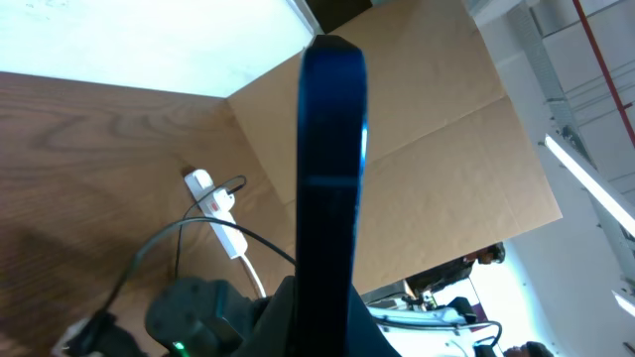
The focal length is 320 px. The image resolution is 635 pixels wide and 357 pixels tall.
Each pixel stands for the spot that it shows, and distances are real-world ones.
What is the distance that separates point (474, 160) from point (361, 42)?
18.96 inches

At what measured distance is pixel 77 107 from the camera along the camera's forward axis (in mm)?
505

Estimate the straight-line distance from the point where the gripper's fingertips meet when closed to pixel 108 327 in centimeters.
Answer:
31.6

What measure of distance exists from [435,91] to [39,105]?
883 millimetres

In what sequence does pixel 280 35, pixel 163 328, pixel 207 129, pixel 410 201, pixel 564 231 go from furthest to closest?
pixel 564 231 > pixel 410 201 > pixel 207 129 > pixel 280 35 > pixel 163 328

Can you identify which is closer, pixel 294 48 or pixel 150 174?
pixel 150 174

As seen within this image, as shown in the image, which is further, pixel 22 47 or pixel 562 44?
pixel 562 44

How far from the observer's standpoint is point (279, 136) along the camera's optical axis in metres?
1.062

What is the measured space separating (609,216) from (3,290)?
161.29 inches

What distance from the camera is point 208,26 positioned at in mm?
581

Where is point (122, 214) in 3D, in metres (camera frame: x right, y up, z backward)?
(-0.304, -0.055, -0.492)

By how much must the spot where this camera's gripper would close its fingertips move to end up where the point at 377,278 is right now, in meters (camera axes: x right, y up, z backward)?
(0.196, -0.305, -1.003)

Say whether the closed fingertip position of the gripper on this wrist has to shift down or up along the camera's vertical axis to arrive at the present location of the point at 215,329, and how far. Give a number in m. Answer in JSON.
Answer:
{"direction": "down", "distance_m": 0.090}

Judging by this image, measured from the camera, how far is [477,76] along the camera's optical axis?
0.899 m

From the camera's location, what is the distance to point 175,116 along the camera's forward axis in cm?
75.0

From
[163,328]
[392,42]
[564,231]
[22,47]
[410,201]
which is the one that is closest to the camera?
[163,328]

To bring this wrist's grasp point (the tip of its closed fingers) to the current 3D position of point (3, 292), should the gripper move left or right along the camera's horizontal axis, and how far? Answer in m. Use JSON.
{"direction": "left", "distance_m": 0.317}

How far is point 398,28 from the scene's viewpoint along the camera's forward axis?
915 mm

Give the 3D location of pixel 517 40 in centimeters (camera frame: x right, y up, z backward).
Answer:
(188.3, 132.6, -305.2)

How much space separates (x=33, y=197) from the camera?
385 mm

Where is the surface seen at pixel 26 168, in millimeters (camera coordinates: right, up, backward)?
(-362, 13, -393)

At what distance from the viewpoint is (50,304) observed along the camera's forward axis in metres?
0.352

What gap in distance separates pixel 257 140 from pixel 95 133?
592 mm

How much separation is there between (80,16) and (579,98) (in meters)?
3.321

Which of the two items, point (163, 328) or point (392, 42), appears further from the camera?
point (392, 42)

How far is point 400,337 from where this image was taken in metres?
0.347

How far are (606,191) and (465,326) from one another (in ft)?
9.820
